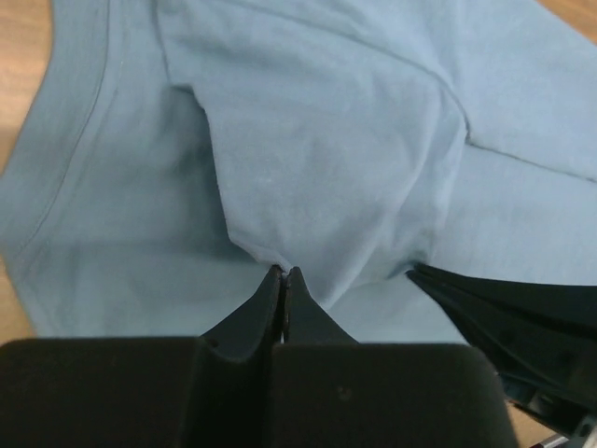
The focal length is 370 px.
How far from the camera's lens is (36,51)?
0.494ft

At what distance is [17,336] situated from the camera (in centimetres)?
16.8

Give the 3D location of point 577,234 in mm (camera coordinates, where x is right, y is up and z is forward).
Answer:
(322, -7, 420)

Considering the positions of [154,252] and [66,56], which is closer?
[66,56]

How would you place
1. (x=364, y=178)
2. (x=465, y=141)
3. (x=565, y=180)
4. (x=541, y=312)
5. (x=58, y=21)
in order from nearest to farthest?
(x=58, y=21)
(x=541, y=312)
(x=364, y=178)
(x=465, y=141)
(x=565, y=180)

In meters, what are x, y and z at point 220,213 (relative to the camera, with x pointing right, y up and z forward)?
(-0.044, 0.008, 0.199)

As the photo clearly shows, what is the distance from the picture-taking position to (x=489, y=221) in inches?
12.86

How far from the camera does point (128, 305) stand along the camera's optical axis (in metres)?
0.189

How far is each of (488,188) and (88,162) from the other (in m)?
0.300

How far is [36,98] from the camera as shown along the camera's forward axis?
0.154 metres

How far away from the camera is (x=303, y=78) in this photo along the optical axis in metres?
0.206

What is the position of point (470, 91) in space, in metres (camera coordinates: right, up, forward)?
(0.126, 0.102, 0.270)

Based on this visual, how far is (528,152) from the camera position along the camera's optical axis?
33.4 centimetres

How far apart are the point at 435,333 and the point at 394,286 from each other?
66 millimetres

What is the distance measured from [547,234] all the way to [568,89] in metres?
0.145

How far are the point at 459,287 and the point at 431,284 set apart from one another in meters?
0.018

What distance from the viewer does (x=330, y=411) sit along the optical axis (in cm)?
3.0

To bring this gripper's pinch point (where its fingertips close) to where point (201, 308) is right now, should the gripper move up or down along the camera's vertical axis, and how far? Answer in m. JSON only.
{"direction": "down", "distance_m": 0.027}

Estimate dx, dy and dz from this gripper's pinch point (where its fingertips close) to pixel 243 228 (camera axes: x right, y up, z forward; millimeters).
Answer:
(-24, 19, 45)

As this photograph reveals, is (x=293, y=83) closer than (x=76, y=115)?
No

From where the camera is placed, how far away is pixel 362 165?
22.3 centimetres

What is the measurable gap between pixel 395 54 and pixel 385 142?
5.6 centimetres

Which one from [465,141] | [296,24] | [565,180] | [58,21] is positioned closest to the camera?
[58,21]

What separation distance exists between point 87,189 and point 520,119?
1.104ft

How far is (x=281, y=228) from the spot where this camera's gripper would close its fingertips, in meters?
0.058

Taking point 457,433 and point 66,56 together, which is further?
point 66,56

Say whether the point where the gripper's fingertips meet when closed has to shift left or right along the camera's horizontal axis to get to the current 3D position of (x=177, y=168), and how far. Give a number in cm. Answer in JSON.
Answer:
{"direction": "left", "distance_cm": 5.7}
